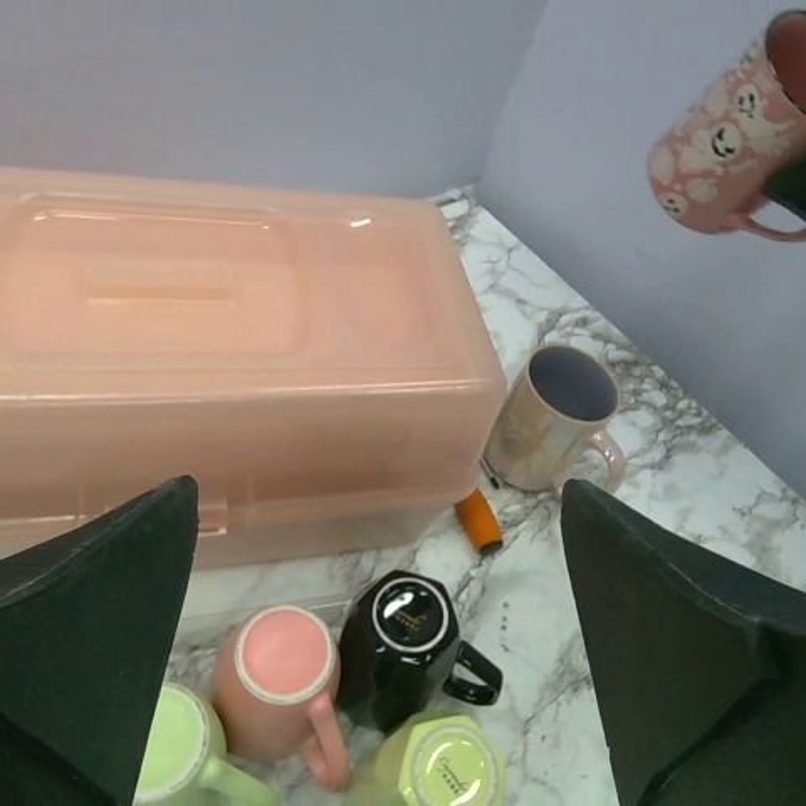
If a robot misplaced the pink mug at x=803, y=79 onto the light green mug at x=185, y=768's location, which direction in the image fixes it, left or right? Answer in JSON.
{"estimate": "right"}
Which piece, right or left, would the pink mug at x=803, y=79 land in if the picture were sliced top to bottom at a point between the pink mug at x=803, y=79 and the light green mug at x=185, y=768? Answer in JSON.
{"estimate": "right"}
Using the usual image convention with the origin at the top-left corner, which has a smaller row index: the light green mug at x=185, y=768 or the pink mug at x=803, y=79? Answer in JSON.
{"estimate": "the pink mug"}
